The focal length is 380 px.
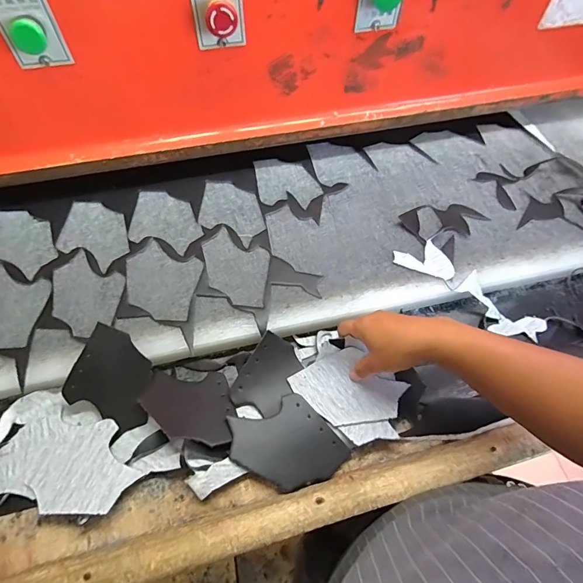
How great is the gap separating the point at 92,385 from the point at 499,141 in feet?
2.571

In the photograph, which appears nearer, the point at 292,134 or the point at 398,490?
the point at 398,490

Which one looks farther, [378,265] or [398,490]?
[378,265]

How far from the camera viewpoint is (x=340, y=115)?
62.0cm

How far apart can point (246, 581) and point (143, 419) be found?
0.916 m

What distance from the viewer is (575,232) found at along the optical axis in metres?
0.605

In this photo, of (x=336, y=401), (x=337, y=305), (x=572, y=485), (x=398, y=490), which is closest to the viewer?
(x=572, y=485)

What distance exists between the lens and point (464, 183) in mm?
661

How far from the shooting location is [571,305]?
57.7 cm

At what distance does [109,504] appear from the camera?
401 millimetres

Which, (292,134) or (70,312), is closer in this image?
(70,312)

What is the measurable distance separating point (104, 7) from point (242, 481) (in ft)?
1.830

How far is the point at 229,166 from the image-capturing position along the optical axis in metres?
0.653

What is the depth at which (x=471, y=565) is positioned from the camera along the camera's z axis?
8.28 inches

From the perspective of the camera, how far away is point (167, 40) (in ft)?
1.573

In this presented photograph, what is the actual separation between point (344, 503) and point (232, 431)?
0.146 m

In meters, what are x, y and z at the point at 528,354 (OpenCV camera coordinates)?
(0.224, 0.060, 0.364)

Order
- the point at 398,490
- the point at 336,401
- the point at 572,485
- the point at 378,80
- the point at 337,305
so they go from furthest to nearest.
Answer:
the point at 378,80 → the point at 337,305 → the point at 336,401 → the point at 398,490 → the point at 572,485

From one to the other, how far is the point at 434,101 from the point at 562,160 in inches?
9.75

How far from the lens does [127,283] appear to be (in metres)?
0.540

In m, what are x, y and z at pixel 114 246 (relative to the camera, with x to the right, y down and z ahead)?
(-0.262, -0.066, 0.568)

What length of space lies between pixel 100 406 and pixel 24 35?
430mm

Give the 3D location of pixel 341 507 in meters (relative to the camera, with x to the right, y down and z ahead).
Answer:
(0.051, 0.219, 0.389)
